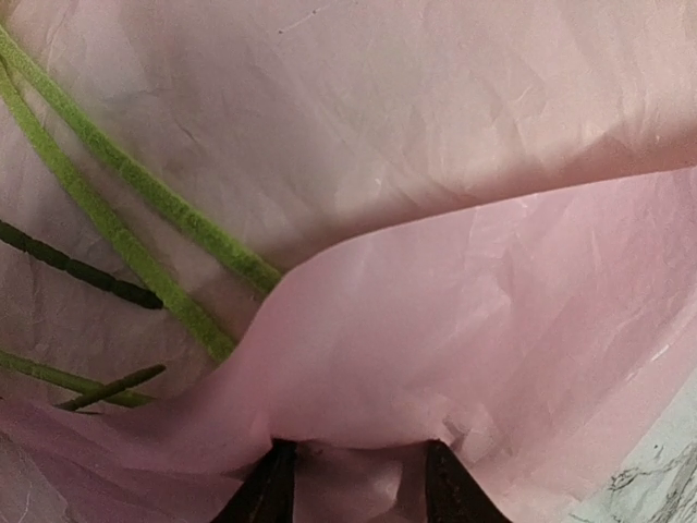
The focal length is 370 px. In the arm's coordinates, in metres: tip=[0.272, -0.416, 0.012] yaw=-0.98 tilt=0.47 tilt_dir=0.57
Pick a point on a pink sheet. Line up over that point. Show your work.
Pink sheet: pixel (521, 329)
Going straight down, the gripper lands at: (358, 460)
Offset right in the picture ≈ 0.043 m
Offset up in the picture ≈ 0.036 m
Picture right, in the arm's axes = (cos(yaw), sin(yaw)) = (cos(-0.98), sin(-0.98)) = (0.557, -0.830)
Picture up, in the arm's axes = (-sin(yaw), cos(yaw)) = (0.830, 0.557)
Move = offset right · picture right + offset up · picture up = 0.043 · (0.557, -0.830) + 0.036 · (0.830, 0.557) = (0.054, -0.016) m
Goal = tip + move = (0.272, -0.416) + (0.054, -0.016) = (0.326, -0.432) m
Length of the move = √(0.054² + (-0.016)²) = 0.056 m
Lined up already (within 0.02 m)? 0.056 ≥ 0.02, so no
